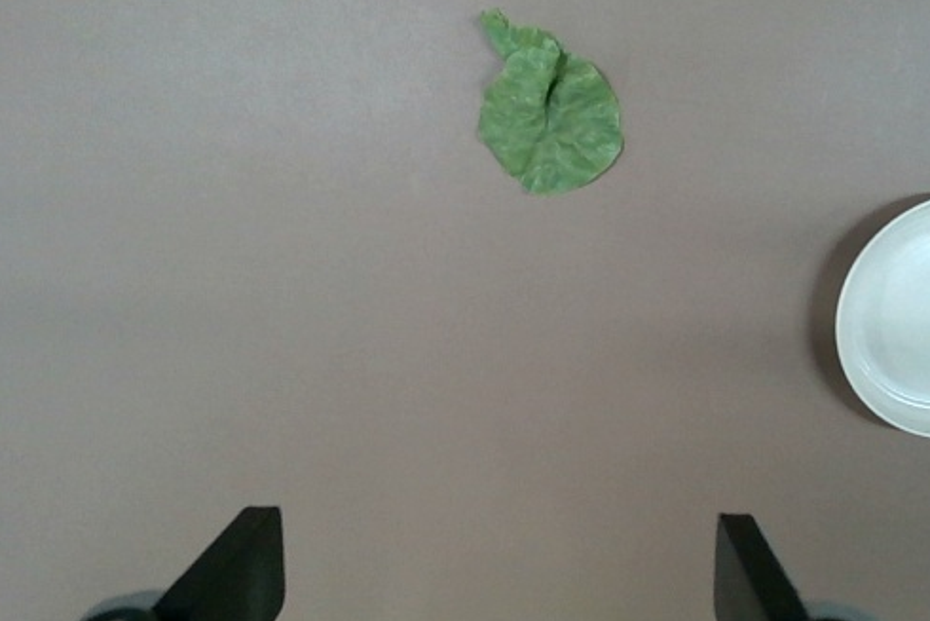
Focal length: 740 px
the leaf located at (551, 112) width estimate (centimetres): 10
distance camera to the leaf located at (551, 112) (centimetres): 57
